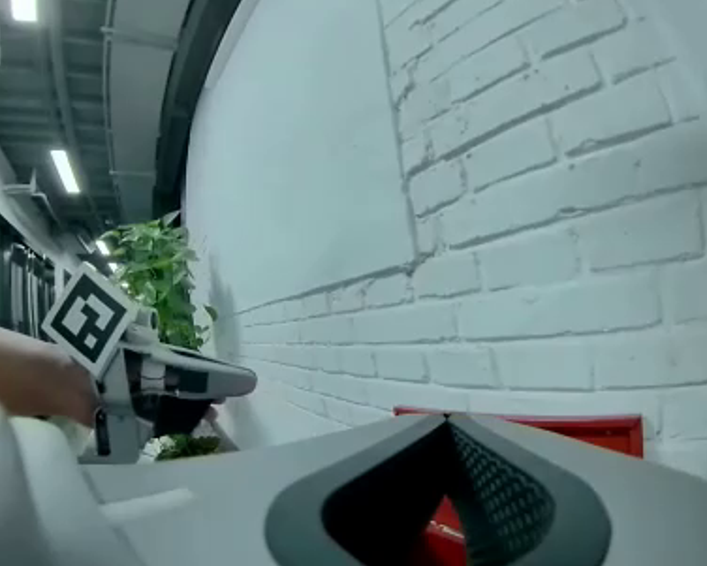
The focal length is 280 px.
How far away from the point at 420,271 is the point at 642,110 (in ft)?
1.094

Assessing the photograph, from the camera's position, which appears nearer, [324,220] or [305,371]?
[324,220]

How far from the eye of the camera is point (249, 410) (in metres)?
1.378

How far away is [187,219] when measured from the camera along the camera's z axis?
9.012 ft

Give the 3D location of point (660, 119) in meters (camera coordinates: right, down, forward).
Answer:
(0.263, -0.155, 0.134)

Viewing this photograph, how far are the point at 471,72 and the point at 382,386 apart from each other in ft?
1.682

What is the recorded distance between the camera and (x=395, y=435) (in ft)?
0.299

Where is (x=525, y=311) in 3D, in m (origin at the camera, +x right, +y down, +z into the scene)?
(0.187, 0.033, 0.273)

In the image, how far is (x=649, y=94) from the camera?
137mm

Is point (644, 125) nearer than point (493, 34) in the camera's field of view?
Yes

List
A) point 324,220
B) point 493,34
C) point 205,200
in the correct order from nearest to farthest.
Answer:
point 493,34
point 324,220
point 205,200

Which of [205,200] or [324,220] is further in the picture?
[205,200]

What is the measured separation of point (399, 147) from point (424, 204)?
0.106 metres

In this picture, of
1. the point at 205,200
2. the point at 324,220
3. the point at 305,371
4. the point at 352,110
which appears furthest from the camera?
the point at 205,200

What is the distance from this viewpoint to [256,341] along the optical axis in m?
1.065

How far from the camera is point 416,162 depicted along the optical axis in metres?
0.384

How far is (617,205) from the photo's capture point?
0.182 meters

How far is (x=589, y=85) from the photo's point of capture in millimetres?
184

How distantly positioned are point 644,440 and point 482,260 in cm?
27.6

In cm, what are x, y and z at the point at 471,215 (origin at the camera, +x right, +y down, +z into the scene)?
(14.0, -8.4, 32.0)

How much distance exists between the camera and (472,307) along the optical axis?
13.02 inches

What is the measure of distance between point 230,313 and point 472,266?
1.271 m

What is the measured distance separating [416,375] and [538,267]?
0.829 ft
